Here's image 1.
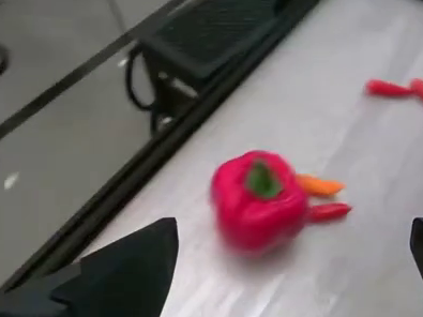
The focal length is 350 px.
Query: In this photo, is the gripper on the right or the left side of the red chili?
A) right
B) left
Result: B) left
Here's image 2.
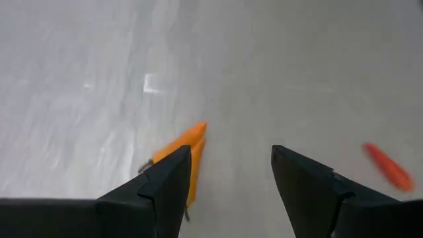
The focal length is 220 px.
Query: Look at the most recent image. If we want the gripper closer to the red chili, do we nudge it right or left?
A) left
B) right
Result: B) right
